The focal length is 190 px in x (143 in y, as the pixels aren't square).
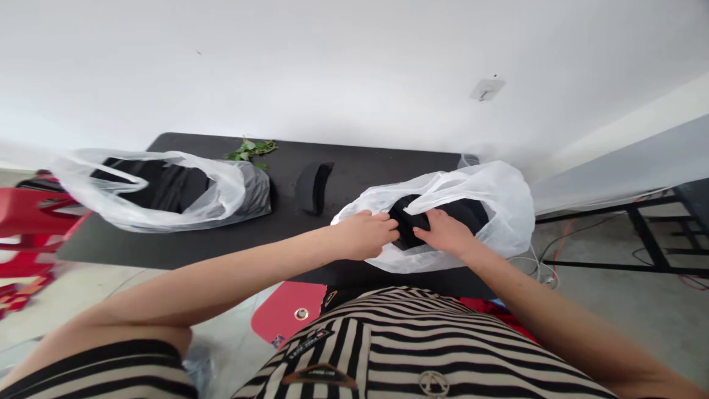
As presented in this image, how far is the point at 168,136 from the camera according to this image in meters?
0.739

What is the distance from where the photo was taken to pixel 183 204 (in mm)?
528

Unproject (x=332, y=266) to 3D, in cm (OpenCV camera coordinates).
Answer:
(-5.8, 24.1, 53.2)

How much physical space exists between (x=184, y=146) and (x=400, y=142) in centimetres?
77.1

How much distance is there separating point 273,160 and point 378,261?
1.878 ft

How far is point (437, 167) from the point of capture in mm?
620

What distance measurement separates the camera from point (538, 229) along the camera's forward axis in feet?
4.396

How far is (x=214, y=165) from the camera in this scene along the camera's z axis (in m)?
0.474

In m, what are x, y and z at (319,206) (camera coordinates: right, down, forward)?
(-0.109, 0.030, 0.617)

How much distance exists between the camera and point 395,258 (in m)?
0.381

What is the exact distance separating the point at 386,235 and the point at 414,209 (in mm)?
106

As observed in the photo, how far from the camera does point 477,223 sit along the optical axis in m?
0.418

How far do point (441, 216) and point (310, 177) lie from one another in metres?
0.413

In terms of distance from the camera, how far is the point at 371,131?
0.627m

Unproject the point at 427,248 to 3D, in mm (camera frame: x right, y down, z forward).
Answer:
(152, 135, 391)

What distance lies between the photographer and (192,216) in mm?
465

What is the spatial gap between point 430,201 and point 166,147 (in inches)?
36.85

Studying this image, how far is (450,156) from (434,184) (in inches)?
13.15
